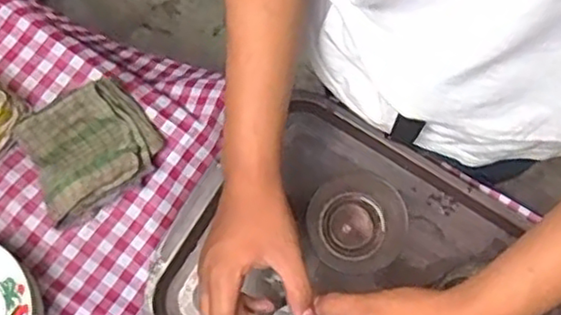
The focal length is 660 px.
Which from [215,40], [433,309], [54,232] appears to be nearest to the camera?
[433,309]

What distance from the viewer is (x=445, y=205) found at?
71.8cm

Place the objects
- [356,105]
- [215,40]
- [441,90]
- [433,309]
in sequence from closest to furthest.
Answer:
[441,90]
[433,309]
[356,105]
[215,40]

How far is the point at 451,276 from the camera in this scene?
70.7cm

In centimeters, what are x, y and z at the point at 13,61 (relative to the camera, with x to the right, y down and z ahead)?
(-28.5, -10.3, 72.2)

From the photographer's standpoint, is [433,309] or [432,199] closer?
[433,309]

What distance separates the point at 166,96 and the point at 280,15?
0.286m

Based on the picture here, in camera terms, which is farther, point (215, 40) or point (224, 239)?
point (215, 40)

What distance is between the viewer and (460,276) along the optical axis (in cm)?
70.3

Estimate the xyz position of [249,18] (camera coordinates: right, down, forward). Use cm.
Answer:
(-2.2, -10.2, 48.6)

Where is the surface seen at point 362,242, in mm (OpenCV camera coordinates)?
(86, 90, 700)

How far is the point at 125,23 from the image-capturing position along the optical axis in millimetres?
1558

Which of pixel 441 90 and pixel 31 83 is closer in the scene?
pixel 441 90

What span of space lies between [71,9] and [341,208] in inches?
43.36

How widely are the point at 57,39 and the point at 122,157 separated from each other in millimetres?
166

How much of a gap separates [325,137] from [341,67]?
14.5 centimetres

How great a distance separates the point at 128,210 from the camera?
70.2 cm

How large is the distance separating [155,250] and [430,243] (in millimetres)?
290

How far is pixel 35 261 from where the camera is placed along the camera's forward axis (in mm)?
690

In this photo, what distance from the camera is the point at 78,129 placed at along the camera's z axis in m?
0.694

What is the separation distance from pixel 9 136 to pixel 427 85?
1.524 ft

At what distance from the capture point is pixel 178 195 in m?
0.713

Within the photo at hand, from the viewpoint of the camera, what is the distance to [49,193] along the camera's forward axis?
67.9 centimetres
